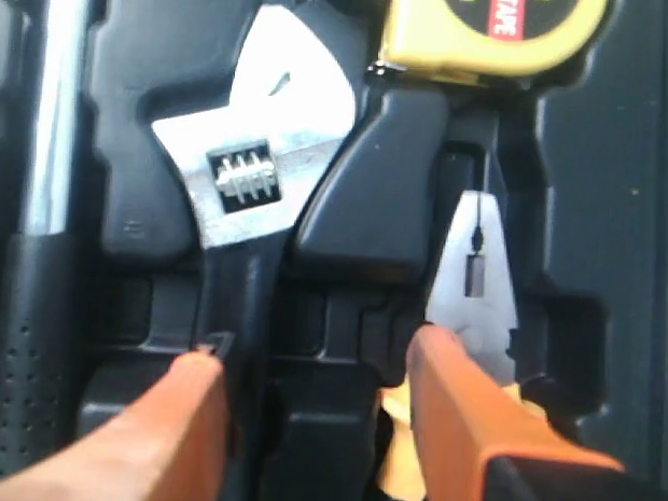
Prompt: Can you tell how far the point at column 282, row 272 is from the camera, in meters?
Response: 0.142 m

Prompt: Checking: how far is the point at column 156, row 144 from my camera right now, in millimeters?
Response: 133 mm

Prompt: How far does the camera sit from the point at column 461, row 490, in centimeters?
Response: 8.7 cm

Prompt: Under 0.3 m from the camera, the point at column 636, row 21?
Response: yes

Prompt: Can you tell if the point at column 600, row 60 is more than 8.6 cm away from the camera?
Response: yes

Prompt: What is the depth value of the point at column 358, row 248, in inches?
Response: 5.4 in

